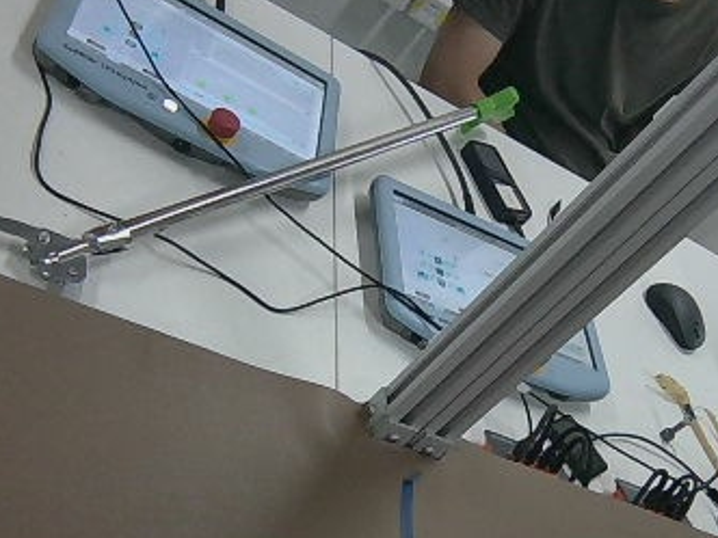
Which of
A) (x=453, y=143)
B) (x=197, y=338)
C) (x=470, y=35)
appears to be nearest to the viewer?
(x=197, y=338)

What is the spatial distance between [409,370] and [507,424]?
12.71 inches

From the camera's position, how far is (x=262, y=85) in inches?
43.39

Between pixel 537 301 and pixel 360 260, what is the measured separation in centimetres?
42.8

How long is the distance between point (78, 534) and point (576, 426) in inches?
21.31

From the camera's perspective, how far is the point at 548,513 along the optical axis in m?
0.784

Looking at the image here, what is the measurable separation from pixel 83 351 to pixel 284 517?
0.531 feet

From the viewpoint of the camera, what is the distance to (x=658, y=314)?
1337 mm

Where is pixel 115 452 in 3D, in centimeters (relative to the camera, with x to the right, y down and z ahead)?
(-14.3, 10.9, 60.4)

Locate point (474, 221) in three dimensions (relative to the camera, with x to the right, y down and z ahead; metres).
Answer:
(0.133, -0.055, 1.157)

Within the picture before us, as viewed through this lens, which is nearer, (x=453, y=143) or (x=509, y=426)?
(x=509, y=426)

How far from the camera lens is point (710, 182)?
56.8 cm

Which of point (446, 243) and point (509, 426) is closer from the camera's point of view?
point (509, 426)

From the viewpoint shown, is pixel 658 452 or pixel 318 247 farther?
pixel 658 452

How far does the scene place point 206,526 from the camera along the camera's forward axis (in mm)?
605

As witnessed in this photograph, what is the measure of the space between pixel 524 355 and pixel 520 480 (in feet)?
0.535

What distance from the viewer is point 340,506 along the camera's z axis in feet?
2.197

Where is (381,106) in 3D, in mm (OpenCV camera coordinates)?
(30, -201, 1283)

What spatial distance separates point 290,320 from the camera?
0.926m

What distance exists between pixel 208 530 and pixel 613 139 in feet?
4.198

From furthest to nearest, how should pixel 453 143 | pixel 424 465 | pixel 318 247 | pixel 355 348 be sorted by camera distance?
pixel 453 143
pixel 318 247
pixel 355 348
pixel 424 465

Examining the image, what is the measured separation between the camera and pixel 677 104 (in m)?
0.555

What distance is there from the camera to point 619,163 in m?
0.582
